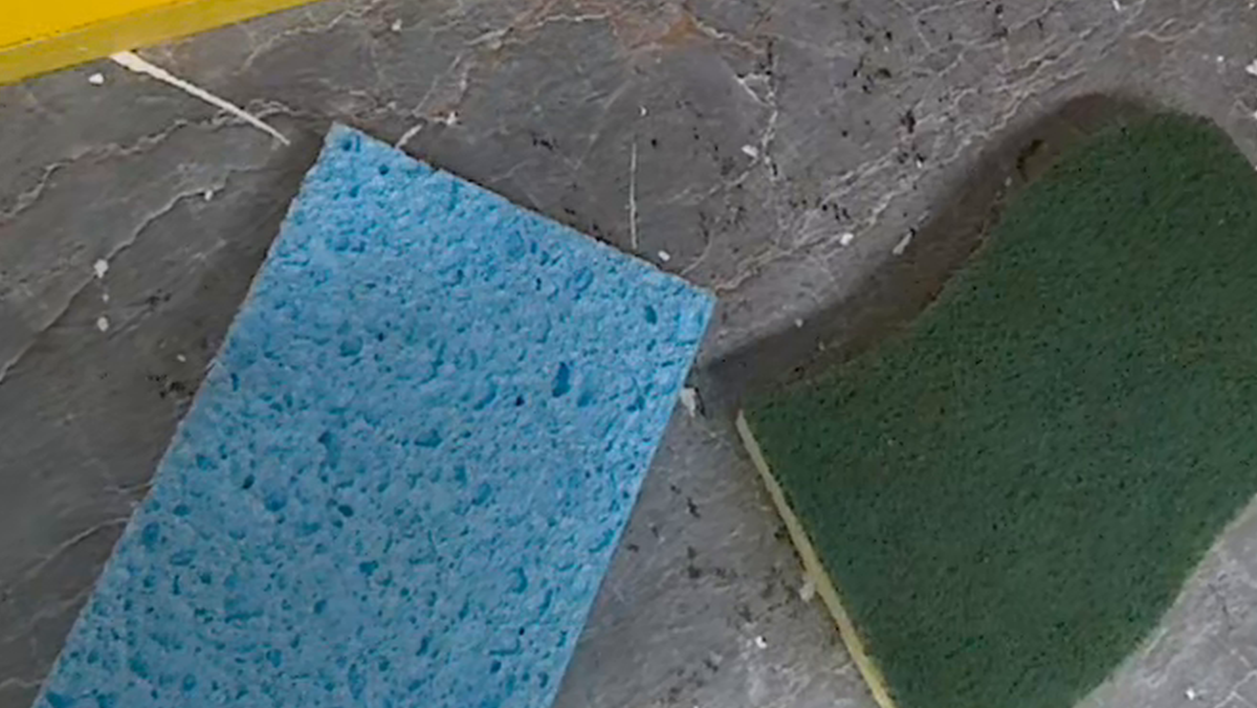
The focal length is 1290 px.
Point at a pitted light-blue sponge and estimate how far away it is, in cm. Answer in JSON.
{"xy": [295, 695], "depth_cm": 20.8}
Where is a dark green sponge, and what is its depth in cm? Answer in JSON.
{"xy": [1011, 471], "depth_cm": 22.6}
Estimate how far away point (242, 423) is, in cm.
21.7
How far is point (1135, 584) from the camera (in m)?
0.226
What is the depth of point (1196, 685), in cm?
24.6
